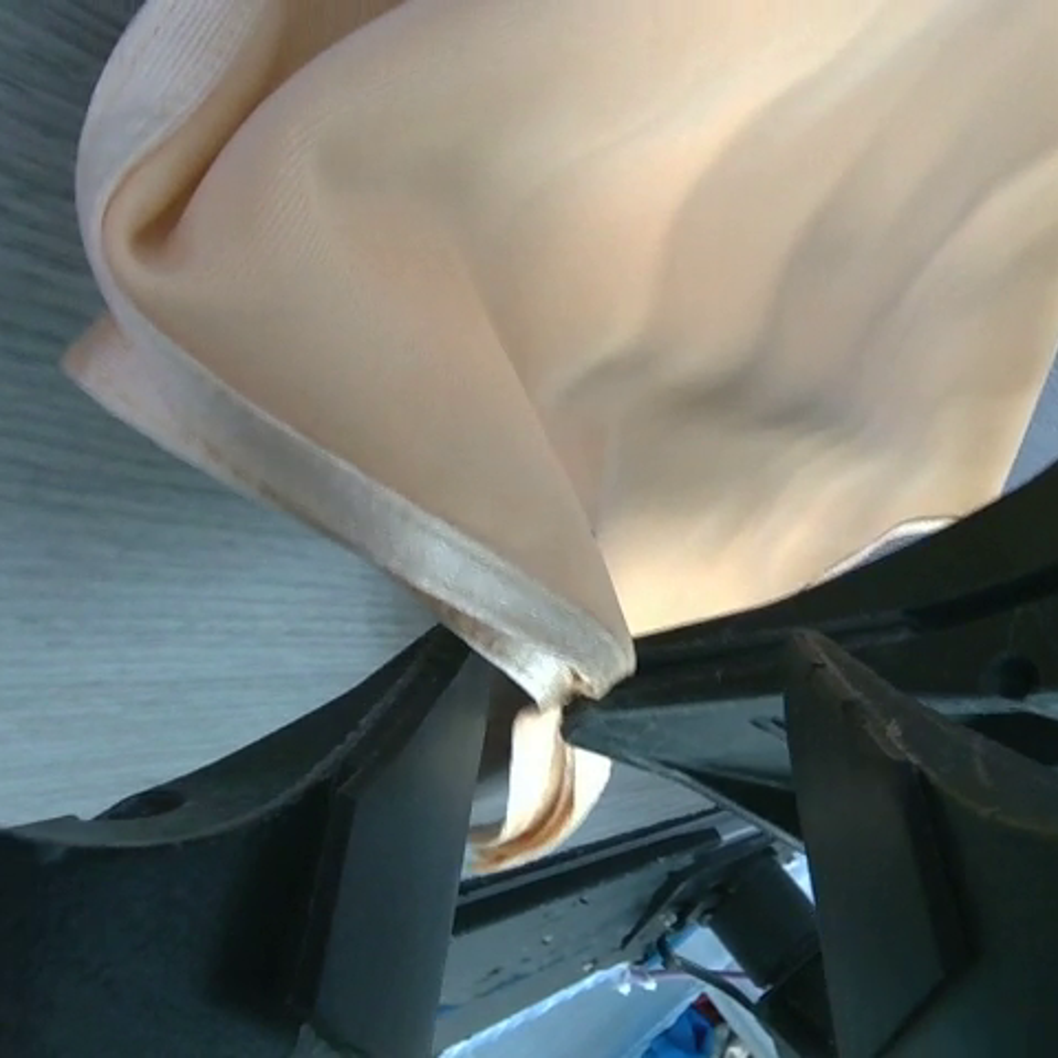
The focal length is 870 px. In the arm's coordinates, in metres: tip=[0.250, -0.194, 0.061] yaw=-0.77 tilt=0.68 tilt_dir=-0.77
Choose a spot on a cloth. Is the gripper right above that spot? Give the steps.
Cloth: at (607, 314)
Where the gripper would land: (630, 639)
Offset right in the image ≈ 0.028 m, after correcting for the viewing angle (in raw pixels, the point is left of the landing spot)
Offset up in the image ≈ 0.030 m
Image right, in the arm's axes = (cos(yaw), sin(yaw)) = (cos(-0.77), sin(-0.77)) = (0.718, -0.696)
Image up, in the arm's axes = (-sin(yaw), cos(yaw)) = (0.696, 0.718)
Move = offset right * image right + offset up * image up = 0.028 * (0.718, -0.696) + 0.030 * (0.696, 0.718) = (0.041, 0.002) m
Target = tip + move = (0.250, -0.194) + (0.041, 0.002) = (0.291, -0.192) m
Length of the move = sqrt(0.041^2 + 0.002^2) = 0.041 m
Lined up (within 0.02 m)? 0.041 >= 0.02, so no
